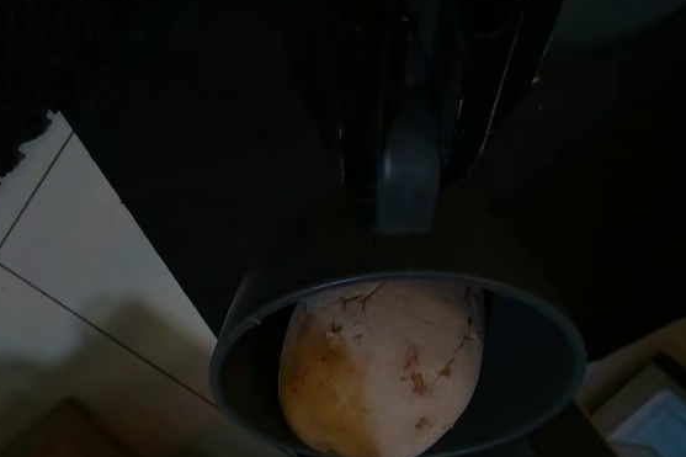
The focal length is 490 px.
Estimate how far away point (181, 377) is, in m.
0.769
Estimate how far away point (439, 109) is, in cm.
7.4
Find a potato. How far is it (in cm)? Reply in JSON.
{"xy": [382, 357], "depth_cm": 11.4}
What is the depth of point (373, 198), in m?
0.088
